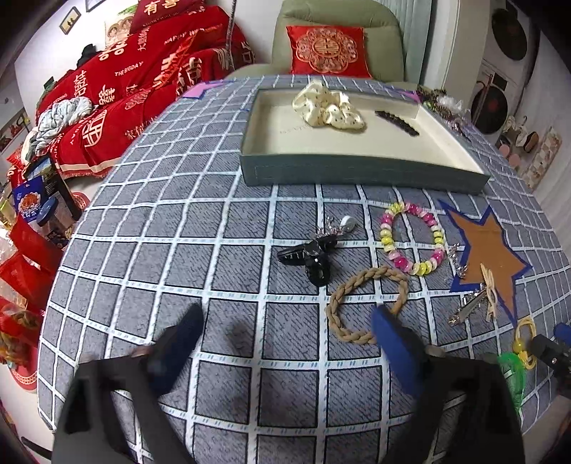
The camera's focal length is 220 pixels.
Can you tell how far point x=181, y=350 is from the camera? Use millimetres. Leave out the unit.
78

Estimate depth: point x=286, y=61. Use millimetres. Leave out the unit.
891

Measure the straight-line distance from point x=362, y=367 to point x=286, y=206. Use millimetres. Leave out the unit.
135

